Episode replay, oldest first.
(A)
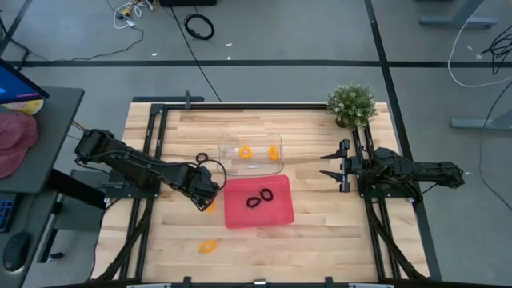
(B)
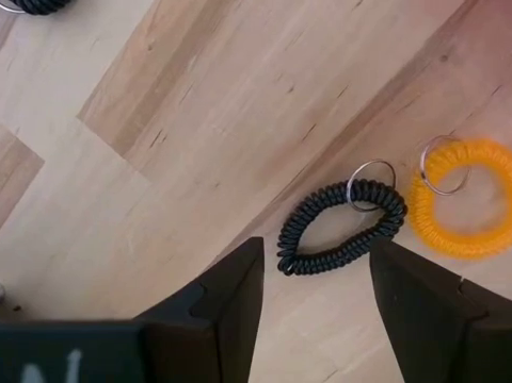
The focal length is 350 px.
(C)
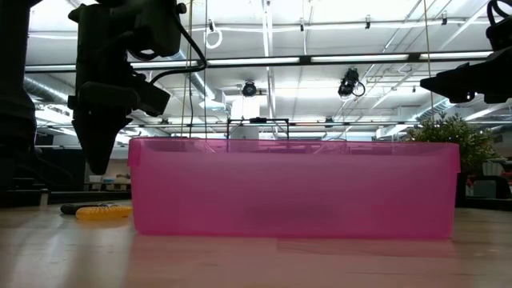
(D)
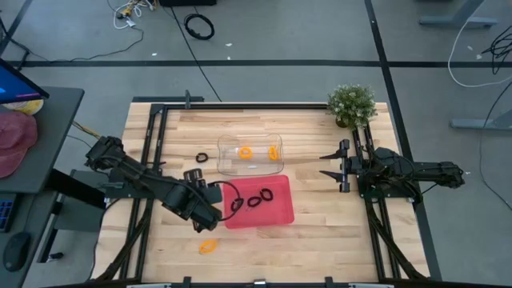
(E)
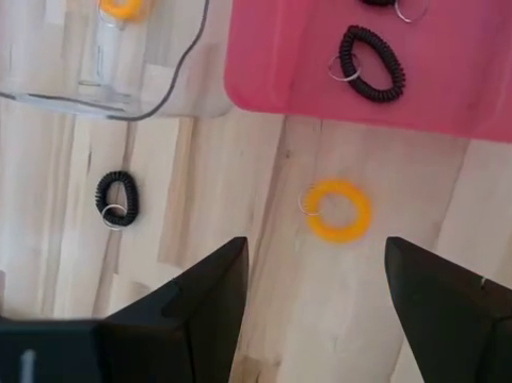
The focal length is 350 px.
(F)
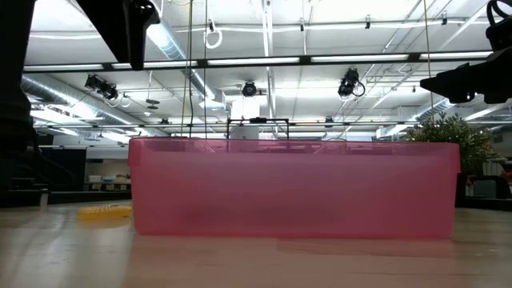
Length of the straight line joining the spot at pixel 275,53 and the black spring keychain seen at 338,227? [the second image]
The distance is about 0.082 meters.

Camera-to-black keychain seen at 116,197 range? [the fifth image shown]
It's roughly 0.346 meters from the lens.

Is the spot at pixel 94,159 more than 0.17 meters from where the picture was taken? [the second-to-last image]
Yep

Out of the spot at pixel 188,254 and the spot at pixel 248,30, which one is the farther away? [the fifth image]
The spot at pixel 188,254 is deeper.

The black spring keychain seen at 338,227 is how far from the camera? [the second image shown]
About 0.158 meters from the camera.

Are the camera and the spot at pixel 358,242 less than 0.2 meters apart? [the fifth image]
Nope

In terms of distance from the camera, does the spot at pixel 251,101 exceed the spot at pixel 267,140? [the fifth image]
Nope

